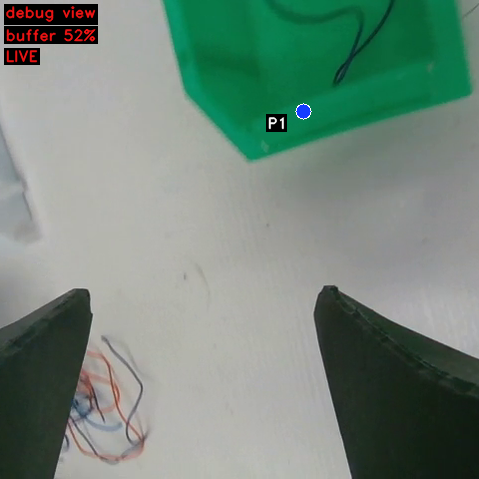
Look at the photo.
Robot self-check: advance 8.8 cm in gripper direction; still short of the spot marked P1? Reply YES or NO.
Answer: YES
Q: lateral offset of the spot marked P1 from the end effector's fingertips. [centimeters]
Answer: right: 5.1 cm
